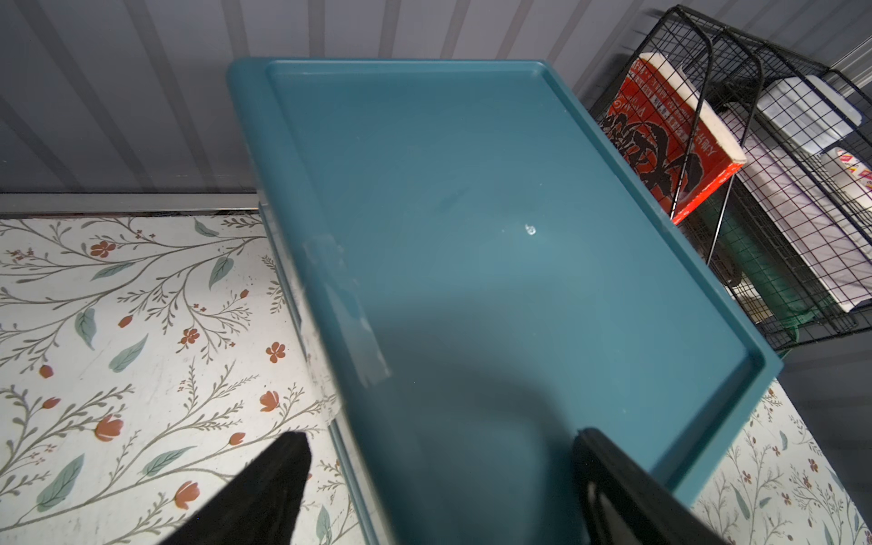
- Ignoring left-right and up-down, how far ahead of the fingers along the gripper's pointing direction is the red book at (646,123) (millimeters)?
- Approximately 281 mm.
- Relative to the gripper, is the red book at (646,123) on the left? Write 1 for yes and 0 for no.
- 0
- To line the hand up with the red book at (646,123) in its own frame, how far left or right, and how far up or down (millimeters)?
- 217 mm right, then 74 mm up.
